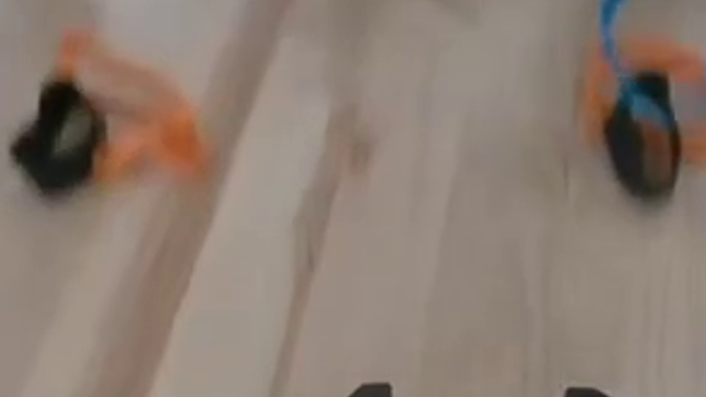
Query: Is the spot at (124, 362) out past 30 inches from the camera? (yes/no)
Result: No.
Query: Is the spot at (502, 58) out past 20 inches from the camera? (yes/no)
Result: No.
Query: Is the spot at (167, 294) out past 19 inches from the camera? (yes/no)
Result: No.
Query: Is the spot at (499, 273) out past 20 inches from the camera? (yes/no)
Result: No.
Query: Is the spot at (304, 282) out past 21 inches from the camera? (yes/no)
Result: No.
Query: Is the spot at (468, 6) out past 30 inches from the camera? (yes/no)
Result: No.
